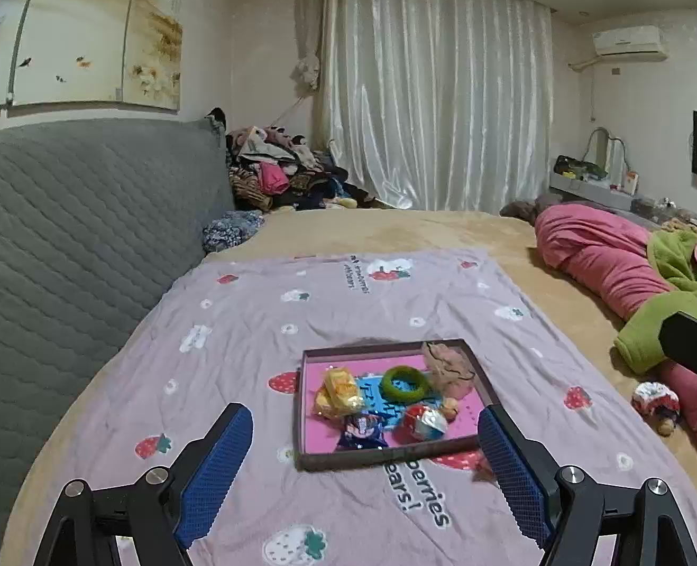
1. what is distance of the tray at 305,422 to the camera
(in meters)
0.45
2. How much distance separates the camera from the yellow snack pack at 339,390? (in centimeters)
45
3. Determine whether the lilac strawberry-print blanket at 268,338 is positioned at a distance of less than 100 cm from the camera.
Yes.
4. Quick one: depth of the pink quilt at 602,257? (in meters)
0.75
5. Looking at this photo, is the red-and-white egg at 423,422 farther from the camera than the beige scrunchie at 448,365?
No.
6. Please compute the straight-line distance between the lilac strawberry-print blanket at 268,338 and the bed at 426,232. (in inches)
36
